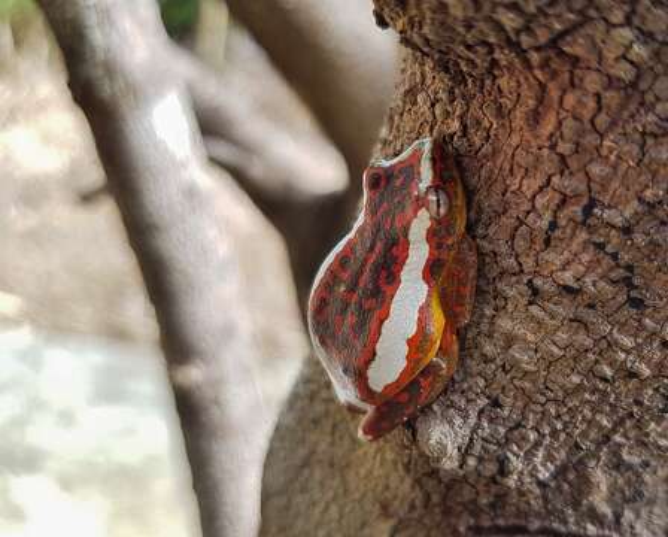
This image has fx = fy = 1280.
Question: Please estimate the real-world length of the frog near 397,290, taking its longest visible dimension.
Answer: 0.029 metres

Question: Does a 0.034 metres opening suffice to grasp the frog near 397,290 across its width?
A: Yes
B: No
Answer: A

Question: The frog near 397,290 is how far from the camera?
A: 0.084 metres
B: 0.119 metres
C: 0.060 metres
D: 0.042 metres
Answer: B

